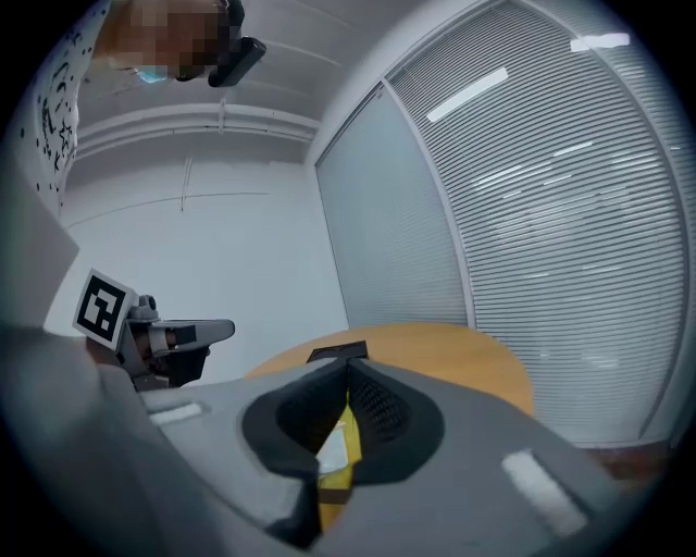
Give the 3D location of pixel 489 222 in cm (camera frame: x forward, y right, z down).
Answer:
(57.2, 62.1, -24.7)

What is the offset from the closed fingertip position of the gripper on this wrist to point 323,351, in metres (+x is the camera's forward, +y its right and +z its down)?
(0.453, -0.084, 0.212)

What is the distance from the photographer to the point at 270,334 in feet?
4.507

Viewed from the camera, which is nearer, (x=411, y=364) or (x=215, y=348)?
(x=411, y=364)

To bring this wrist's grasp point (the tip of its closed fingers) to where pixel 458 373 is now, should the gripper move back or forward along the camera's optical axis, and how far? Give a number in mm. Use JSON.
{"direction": "forward", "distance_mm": 259}

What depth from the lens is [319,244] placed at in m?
1.766

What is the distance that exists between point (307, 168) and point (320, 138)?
40.6 cm

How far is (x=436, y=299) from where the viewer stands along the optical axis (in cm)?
85.1

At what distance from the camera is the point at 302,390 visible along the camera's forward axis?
70 millimetres

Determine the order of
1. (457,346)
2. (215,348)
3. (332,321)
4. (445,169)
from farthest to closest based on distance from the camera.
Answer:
(332,321) > (215,348) > (445,169) > (457,346)

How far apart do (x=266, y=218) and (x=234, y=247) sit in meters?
0.448

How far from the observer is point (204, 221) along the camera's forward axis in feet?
3.999

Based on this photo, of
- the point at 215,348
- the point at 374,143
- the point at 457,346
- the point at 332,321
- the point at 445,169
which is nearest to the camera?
the point at 457,346

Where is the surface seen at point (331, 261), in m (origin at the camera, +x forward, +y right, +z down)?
(1.628, -0.177, -0.168)

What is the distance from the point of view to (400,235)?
3.216 feet

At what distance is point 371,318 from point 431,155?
119.6 cm

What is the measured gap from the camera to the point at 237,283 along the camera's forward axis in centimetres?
130.8

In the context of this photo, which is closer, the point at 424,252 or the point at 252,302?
the point at 424,252

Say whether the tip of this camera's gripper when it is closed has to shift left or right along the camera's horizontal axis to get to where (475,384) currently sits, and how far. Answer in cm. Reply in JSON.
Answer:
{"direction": "right", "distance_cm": 31.7}

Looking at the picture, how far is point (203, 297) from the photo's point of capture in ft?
3.744

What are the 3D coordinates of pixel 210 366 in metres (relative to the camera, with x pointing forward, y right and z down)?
(1.060, -1.185, 0.752)

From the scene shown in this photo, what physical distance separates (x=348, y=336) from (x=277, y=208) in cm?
150.3

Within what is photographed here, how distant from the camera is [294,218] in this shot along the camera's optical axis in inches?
66.17

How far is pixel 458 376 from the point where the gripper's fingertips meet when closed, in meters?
0.442

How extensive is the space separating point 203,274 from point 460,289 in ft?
6.187

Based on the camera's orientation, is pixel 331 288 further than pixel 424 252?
Yes

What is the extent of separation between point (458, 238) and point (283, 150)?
230.8 cm
